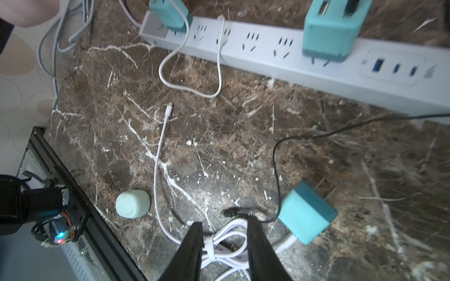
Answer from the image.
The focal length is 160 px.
Moving the power strip at (396, 76) and the teal wall adapter at (160, 10) only sideways so that one eclipses the other as seen from the camera, which gets eclipsed, the power strip at (396, 76) or the teal wall adapter at (160, 10)? -> the teal wall adapter
If the image were mistakenly rotated a full 360 degrees, which side of centre would the teal charger at (335, 18) land on, right or left? -> right
Would a person facing the camera see the power strip at (396, 76) to the right of the teal wall adapter at (160, 10)? -> no
If the teal wall adapter at (160, 10) is tapped gently on its right side as the camera sees it, so it shifts a bit, are the teal charger at (335, 18) and the teal wall adapter at (160, 10) closer together or further apart afterwards? -> further apart
